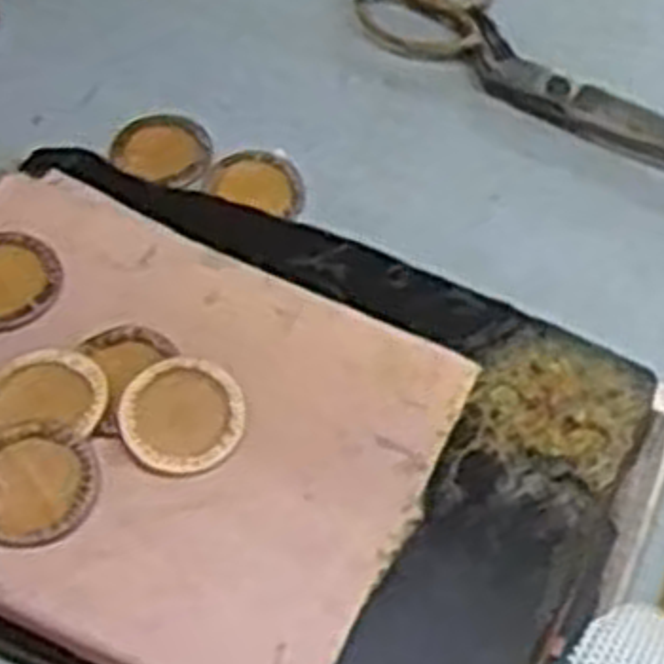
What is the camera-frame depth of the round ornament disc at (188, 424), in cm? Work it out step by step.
Edge pixels: (113, 416), (247, 416)
Physical span across the view ≈ 5.1 cm
Span in pixels = 247 - 113 = 134 px
Focal length ≈ 1390 px
Depth = focal length × physical span / span in pixels = 1390 × 5.1 / 134 = 52.9 cm
